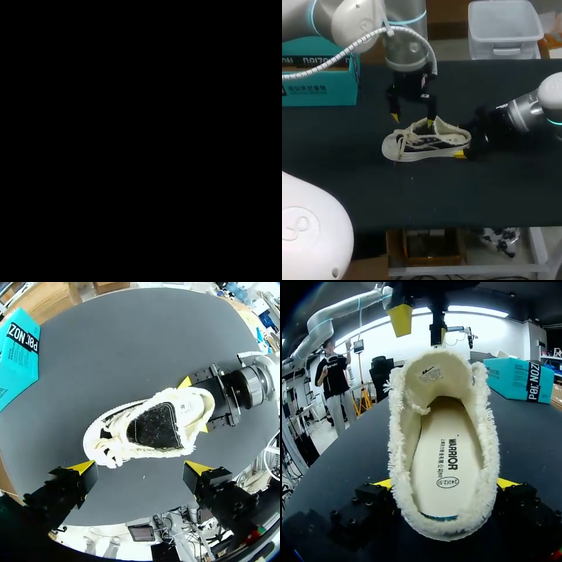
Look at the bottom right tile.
Of point <481, 398> and the cream tongue at <434, 375>, the lower depth value goes to point <481, 398>.
Of point <504, 379> and point <440, 489>, the one in front from the camera's view is point <440, 489>.
Point <434, 454> has a depth from the camera of 11cm.
Depth comparison of point <414, 434> and point <411, 533>: the farther is point <414, 434>.
Measured from the camera, point <430, 455> is 11cm away.
Point <434, 454> lies at a distance from the cream tongue at <434, 375> of about 8cm.
